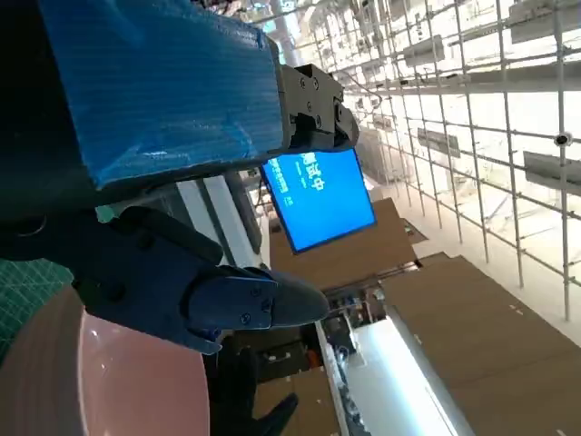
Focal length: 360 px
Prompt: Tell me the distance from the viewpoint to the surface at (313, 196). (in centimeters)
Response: 132.9 cm

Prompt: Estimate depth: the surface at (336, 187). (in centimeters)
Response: 133.3 cm

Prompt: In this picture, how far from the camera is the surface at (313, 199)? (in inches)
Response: 52.4 in

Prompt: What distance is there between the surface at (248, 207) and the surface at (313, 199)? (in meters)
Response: 0.244 m

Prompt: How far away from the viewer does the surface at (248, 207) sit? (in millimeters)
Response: 1308 mm

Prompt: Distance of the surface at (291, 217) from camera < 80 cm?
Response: No

